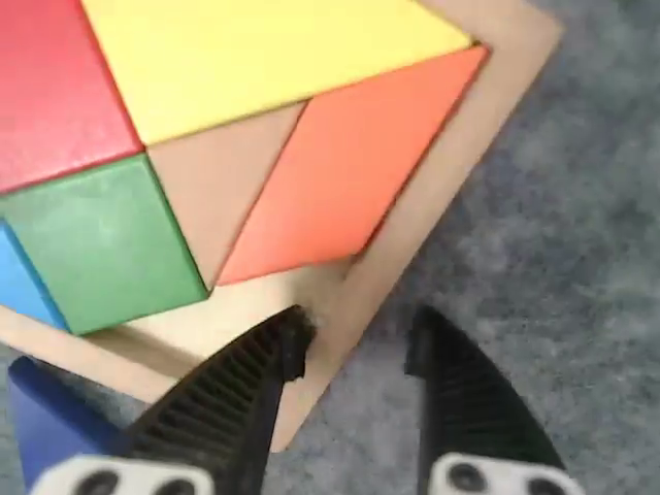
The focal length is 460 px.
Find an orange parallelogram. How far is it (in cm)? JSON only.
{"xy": [351, 175], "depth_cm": 10.3}
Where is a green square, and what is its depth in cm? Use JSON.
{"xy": [98, 242], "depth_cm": 10.7}
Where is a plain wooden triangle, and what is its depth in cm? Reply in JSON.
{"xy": [222, 170], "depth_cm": 10.3}
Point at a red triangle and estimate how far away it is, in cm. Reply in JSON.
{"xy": [52, 93], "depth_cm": 9.5}
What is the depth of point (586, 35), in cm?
9.8
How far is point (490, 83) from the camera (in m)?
0.096
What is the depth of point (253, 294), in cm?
12.3
